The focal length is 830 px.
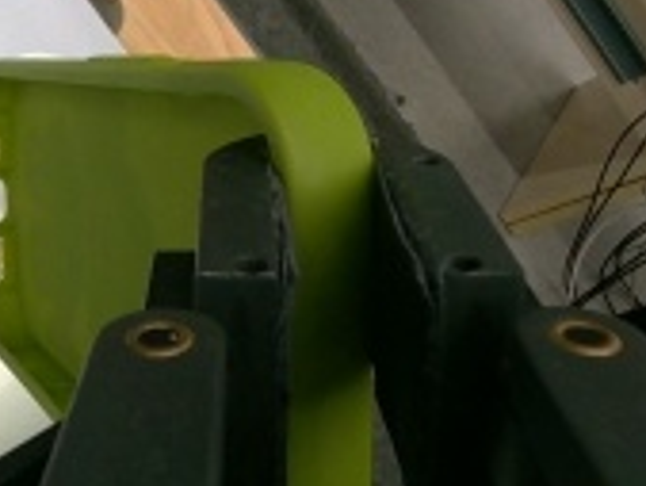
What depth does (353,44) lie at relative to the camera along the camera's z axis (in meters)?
1.56

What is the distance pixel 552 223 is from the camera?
1.62m

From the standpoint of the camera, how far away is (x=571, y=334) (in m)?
0.08

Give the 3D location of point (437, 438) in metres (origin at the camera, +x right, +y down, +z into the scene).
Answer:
(0.010, 0.018, 0.081)

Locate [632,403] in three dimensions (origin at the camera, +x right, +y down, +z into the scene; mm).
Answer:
(23, 12, 66)

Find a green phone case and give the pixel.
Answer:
(185, 216)

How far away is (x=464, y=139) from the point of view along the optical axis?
1.70 meters

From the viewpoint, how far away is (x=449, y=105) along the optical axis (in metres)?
1.70

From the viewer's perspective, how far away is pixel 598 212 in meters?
1.52

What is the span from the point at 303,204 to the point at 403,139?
1.50 metres

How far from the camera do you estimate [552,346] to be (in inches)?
2.86

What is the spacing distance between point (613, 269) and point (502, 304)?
1.62 meters

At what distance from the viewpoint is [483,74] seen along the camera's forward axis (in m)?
1.82
